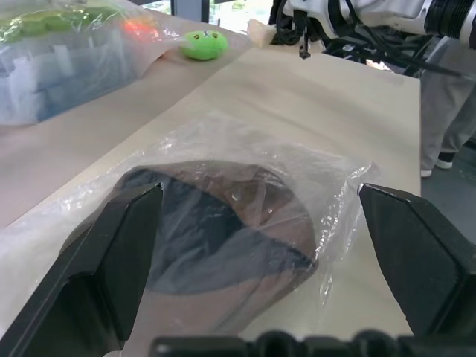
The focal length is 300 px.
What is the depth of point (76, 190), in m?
0.300
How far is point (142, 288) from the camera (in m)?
0.080
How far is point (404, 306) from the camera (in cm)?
7.6
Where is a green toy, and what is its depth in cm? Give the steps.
Pixel: (205, 44)
Opposite edges: (182, 45), (227, 45)
Span in the image = 227 - 182 = 45 px
True span: about 9.2 cm
Depth = focal length * true span / span in the image = 300 * 9.2 / 45 = 61.3 cm
